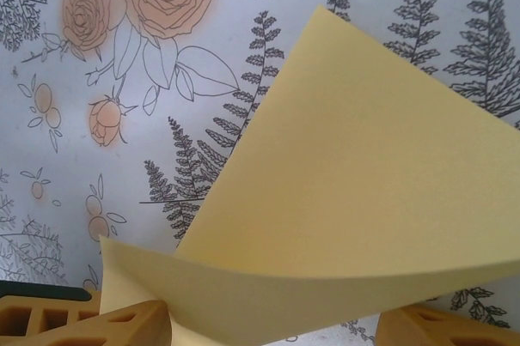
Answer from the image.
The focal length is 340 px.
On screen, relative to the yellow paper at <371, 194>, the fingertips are lower.
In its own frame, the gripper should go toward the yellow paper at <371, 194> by 2 cm right and 4 cm up.
